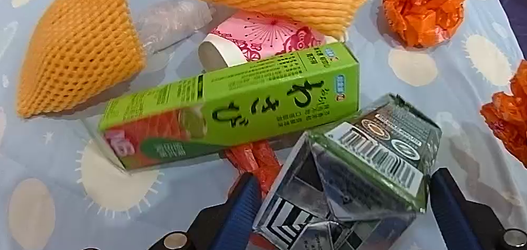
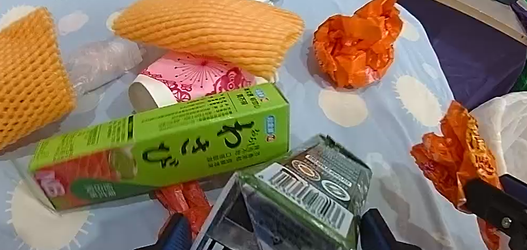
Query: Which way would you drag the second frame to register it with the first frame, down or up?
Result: up
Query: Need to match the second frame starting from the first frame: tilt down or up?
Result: up
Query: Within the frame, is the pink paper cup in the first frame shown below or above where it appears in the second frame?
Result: above
